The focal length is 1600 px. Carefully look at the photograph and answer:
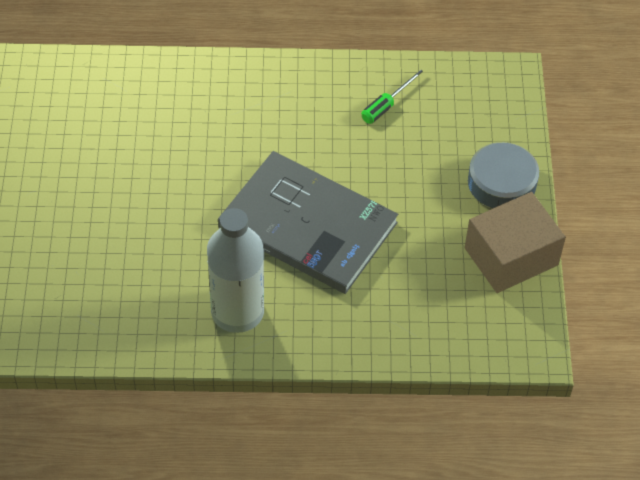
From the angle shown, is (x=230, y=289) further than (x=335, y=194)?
No

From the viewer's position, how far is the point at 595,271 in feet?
8.871

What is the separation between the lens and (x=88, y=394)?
2549mm

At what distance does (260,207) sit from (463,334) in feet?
0.955

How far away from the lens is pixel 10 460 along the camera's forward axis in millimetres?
2479

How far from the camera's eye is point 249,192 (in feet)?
6.366

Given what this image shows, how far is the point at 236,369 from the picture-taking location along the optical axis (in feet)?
5.969

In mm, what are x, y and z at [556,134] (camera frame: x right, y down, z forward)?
(426, -190, 2872)

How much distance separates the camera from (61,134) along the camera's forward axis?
79.08 inches

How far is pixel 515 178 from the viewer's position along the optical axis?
194.0cm

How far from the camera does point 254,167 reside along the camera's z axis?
6.513 feet

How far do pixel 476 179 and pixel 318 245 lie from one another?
0.212m

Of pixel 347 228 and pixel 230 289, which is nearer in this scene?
pixel 230 289

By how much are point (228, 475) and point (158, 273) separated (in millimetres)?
667

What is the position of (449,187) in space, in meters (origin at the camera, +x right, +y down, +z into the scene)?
(0.160, -0.065, 1.974)

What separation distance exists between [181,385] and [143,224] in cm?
22.2

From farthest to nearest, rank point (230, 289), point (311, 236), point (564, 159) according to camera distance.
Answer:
point (564, 159)
point (311, 236)
point (230, 289)
